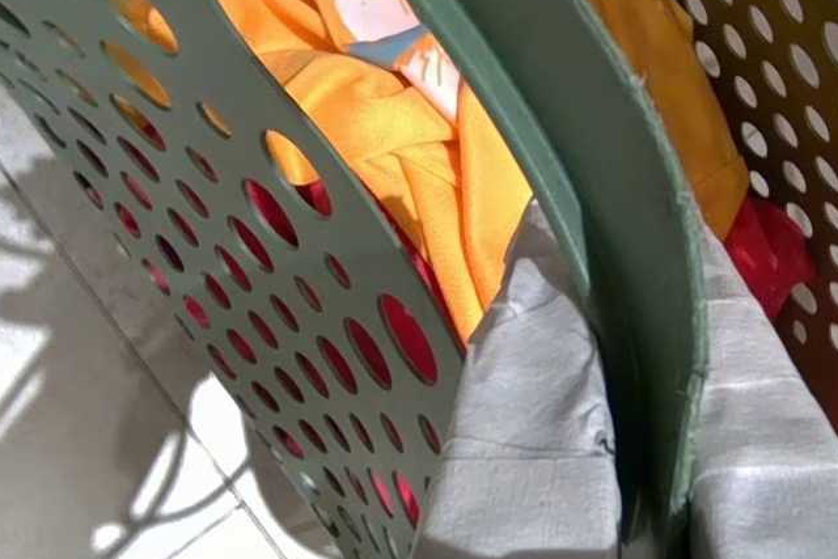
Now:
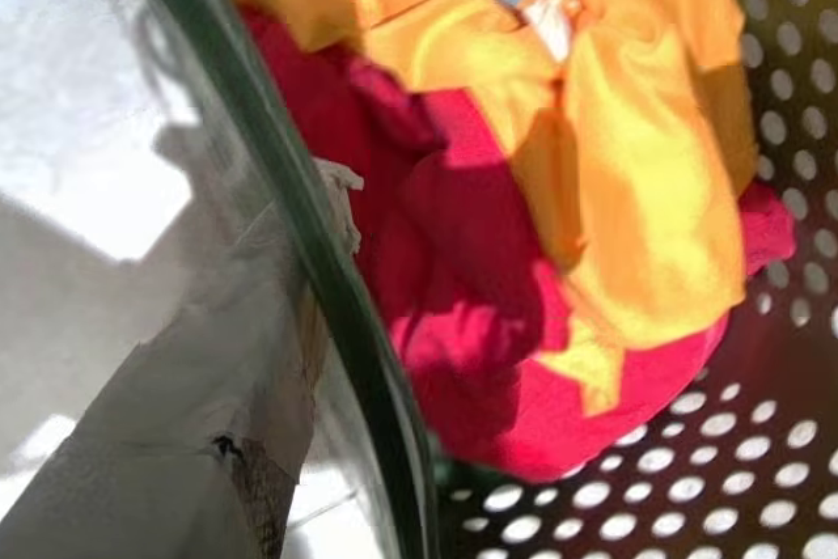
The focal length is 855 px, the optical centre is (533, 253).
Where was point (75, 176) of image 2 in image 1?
out of view
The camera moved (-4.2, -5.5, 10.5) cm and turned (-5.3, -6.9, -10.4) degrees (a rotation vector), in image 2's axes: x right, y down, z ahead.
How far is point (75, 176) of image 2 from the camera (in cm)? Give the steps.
In image 1: out of view, so can't triangulate
Depth ~ 42.9 cm
